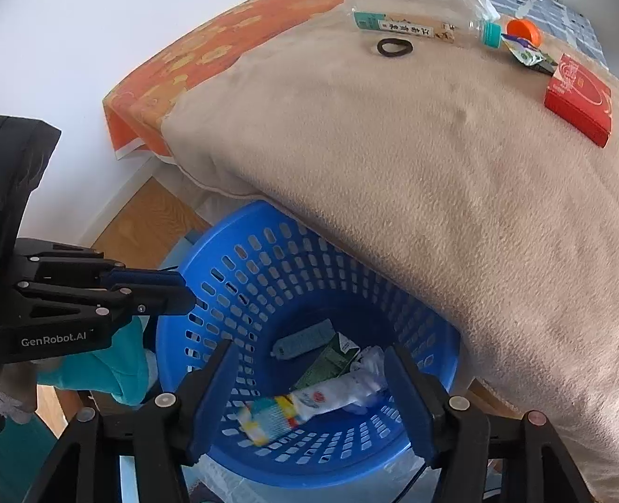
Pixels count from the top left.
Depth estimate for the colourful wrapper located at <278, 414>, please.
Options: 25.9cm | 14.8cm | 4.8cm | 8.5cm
25.9cm
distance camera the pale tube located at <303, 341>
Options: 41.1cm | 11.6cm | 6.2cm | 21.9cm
41.1cm
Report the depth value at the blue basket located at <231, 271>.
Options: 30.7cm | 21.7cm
30.7cm
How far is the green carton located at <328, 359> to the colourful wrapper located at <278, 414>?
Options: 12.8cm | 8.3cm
12.8cm
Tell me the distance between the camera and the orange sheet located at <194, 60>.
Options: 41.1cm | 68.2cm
41.1cm
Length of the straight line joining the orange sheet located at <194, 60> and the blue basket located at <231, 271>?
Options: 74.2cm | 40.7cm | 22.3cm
40.7cm
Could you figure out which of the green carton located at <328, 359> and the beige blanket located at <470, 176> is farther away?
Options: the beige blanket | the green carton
the green carton
